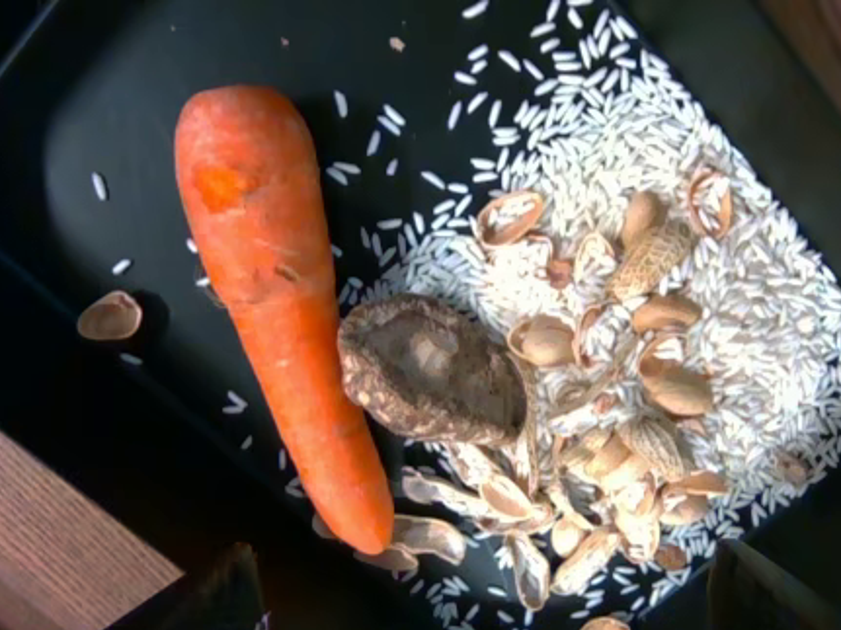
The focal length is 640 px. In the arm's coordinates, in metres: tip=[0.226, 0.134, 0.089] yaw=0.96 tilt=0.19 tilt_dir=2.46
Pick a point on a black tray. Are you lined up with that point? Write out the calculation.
Black tray: pixel (73, 114)
Spot straight below the gripper: (482, 405)
Offset right in the image ≈ -0.108 m
Offset up in the image ≈ 0.074 m
Image right, in the arm's axes = (cos(yaw), sin(yaw)) = (cos(0.96), sin(0.96)) = (0.574, 0.819)
Image up, in the arm's axes = (-sin(yaw), cos(yaw)) = (-0.819, 0.574)
Move = offset right × image right + offset up × image up = -0.108 × (0.574, 0.819) + 0.074 × (-0.819, 0.574) = (-0.123, -0.046) m
Target = tip + move = (0.226, 0.134) + (-0.123, -0.046) = (0.103, 0.088) m
Distance to move = √((-0.123)² + (-0.046)²) = 0.131 m
Lined up (within 0.02 m)? 0.131 ≥ 0.02, so no
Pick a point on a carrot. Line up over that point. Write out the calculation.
Carrot: pixel (246, 166)
Spot straight below the gripper: (482, 405)
Offset right in the image ≈ -0.053 m
Offset up in the image ≈ 0.060 m
Image right, in the arm's axes = (cos(yaw), sin(yaw)) = (cos(0.96), sin(0.96)) = (0.574, 0.819)
Image up, in the arm's axes = (-sin(yaw), cos(yaw)) = (-0.819, 0.574)
Move = offset right × image right + offset up × image up = -0.053 × (0.574, 0.819) + 0.060 × (-0.819, 0.574) = (-0.080, -0.009) m
Target = tip + move = (0.226, 0.134) + (-0.080, -0.009) = (0.146, 0.125) m
Distance to move = √((-0.080)² + (-0.009)²) = 0.081 m
Lined up before moving (within 0.02 m)? 0.081 ≥ 0.02, so no
